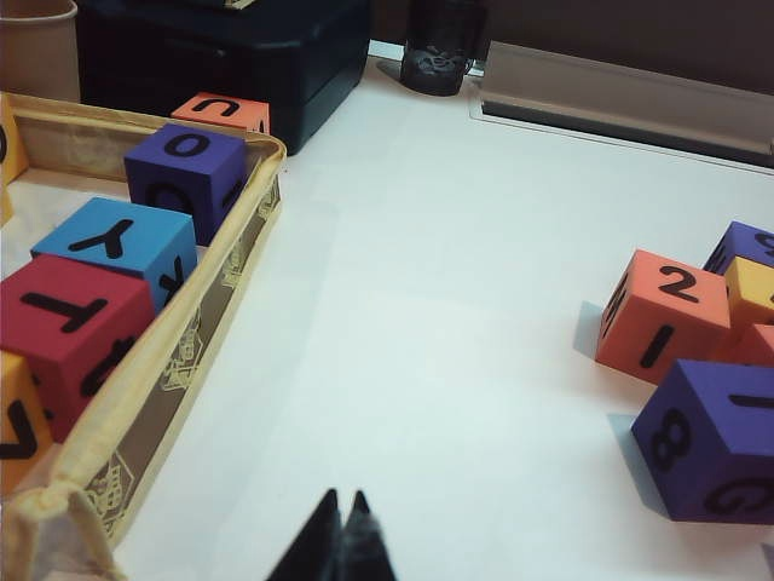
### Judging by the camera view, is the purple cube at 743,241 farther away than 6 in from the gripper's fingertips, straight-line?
yes

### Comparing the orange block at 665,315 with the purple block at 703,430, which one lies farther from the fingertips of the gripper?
orange block

